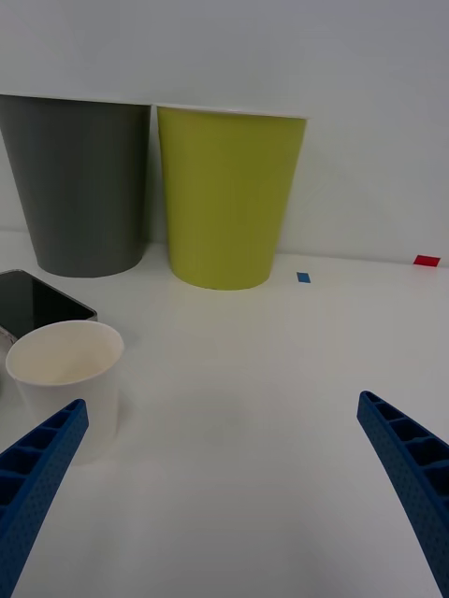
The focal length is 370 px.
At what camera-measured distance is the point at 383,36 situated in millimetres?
510

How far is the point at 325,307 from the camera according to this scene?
0.498m

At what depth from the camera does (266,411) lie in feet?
1.046

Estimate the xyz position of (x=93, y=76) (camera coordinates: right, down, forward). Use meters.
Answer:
(-0.198, -0.342, 0.554)

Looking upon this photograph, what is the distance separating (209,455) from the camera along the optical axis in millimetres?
274

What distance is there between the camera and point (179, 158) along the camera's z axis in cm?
44.4

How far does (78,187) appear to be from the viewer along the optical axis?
1.491ft

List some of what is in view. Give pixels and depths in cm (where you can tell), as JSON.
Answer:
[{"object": "cream paper cup", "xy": [68, 376]}, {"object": "black smartphone", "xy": [32, 301], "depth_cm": 38.2}, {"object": "gray bin", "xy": [79, 184], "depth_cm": 45.3}, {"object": "light green bin", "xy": [227, 193], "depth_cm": 44.7}]

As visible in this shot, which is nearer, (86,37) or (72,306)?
(72,306)

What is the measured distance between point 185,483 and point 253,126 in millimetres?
357

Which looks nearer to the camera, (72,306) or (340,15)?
(72,306)

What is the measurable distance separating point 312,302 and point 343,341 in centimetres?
9.5

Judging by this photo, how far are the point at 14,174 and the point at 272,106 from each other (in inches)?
15.10

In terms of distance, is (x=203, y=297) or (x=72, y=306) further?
(x=203, y=297)

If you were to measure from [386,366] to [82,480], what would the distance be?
309mm

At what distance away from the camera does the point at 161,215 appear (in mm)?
641

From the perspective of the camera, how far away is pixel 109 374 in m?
0.231

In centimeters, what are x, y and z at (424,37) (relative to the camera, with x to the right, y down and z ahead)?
(28.0, -36.6, 50.8)
